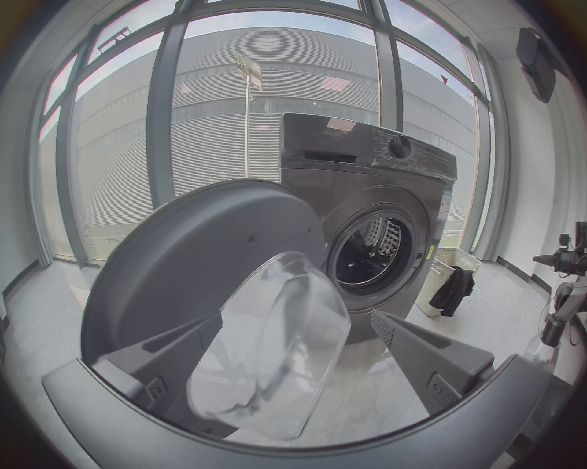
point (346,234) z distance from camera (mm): 411
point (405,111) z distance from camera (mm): 786
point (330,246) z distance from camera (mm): 423
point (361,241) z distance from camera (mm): 781
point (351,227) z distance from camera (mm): 406
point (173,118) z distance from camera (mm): 728
